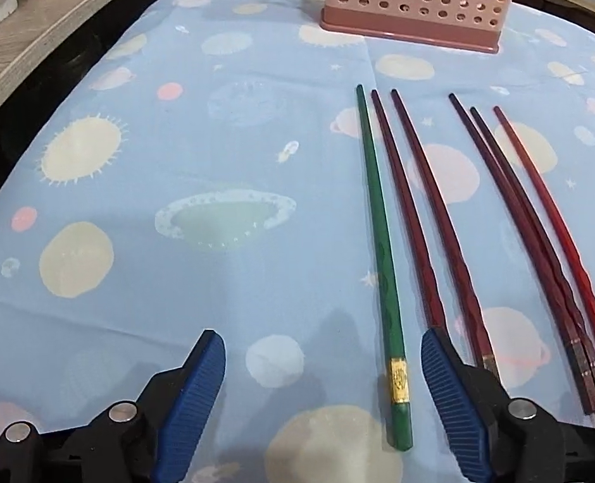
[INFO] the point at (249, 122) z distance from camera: 25 cm
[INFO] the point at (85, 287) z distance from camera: 18 cm
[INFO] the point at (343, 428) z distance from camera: 14 cm
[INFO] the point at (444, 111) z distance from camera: 26 cm
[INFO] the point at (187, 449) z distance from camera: 8 cm
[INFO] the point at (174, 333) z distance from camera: 17 cm
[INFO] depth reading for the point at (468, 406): 8 cm
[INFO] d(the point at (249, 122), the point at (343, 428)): 19 cm
